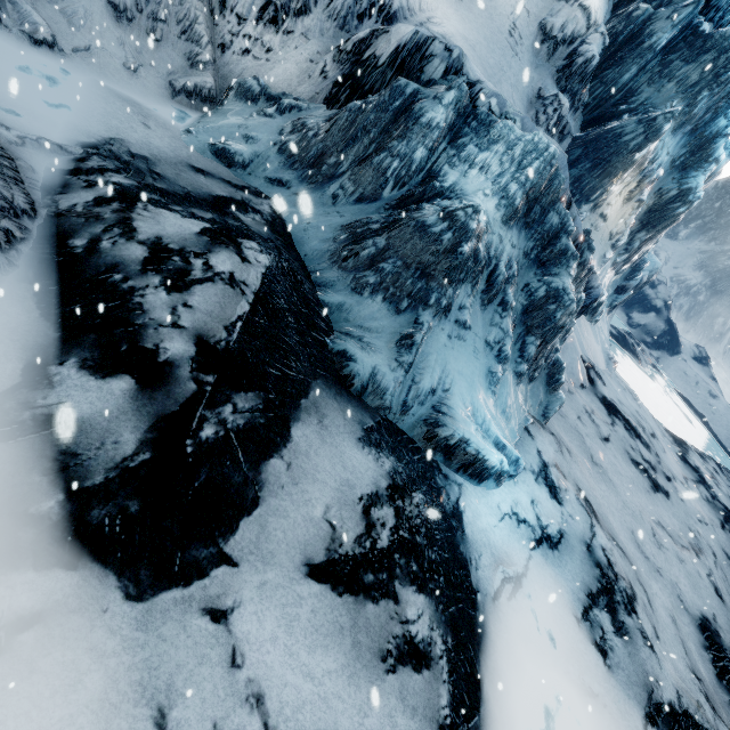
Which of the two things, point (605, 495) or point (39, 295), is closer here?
point (39, 295)

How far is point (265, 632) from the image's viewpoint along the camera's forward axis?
155 inches

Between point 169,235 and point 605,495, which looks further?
point 605,495

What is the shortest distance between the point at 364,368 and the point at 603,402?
49.4ft

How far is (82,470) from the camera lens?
3.86 meters

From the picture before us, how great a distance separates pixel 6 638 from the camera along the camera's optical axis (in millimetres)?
3143

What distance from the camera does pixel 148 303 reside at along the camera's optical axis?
488 cm

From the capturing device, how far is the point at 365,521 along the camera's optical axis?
5.10 metres

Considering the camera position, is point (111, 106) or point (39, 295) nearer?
point (39, 295)

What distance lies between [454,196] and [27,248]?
8602 millimetres

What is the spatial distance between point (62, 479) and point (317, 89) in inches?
450

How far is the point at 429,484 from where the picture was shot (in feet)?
21.5

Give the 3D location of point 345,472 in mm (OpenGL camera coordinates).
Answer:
(-298, -1610, -5453)

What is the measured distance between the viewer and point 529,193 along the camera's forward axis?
9828 millimetres

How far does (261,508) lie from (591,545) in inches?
347

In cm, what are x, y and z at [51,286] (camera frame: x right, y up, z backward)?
(-422, 105, -492)

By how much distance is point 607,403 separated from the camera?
17.0 meters

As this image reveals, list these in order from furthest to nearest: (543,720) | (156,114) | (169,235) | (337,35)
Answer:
(337,35) → (156,114) → (543,720) → (169,235)

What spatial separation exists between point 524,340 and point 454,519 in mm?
6005

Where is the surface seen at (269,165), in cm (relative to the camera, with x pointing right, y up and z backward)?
(-248, 518, -951)

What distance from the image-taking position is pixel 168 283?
16.7ft

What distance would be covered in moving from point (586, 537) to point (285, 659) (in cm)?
849

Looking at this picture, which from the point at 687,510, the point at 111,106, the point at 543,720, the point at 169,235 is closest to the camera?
the point at 169,235
